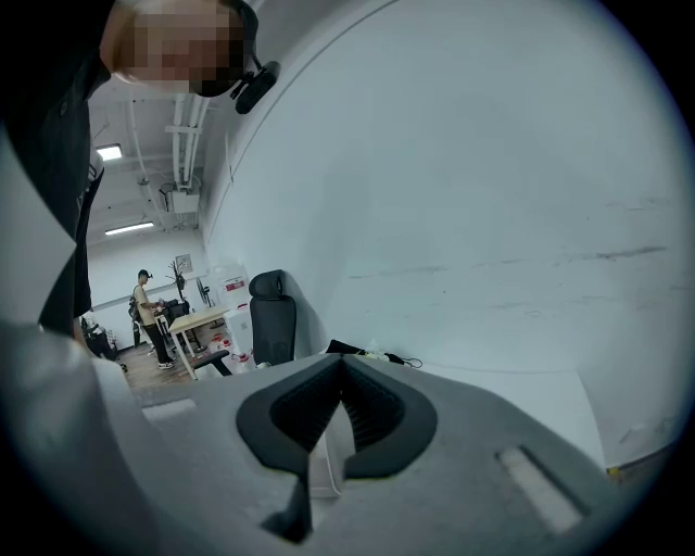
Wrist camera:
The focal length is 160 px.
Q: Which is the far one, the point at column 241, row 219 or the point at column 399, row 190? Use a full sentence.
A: Of the point at column 241, row 219 and the point at column 399, row 190, the more distant from the viewpoint is the point at column 241, row 219.
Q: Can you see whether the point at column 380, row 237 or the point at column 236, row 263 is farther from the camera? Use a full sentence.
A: Of the point at column 380, row 237 and the point at column 236, row 263, the camera is farther from the point at column 236, row 263.
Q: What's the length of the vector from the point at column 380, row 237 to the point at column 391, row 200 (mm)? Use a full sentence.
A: The point at column 391, row 200 lies at a distance from the point at column 380, row 237 of about 114 millimeters.
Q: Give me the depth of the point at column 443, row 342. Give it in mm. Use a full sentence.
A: In this image, the depth of the point at column 443, row 342 is roughly 420 millimeters.
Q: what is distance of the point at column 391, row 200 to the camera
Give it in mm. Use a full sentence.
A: Relative to the camera, the point at column 391, row 200 sits at a depth of 439 millimeters.
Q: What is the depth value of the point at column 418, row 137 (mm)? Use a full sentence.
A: The point at column 418, row 137 sits 340 millimeters from the camera.
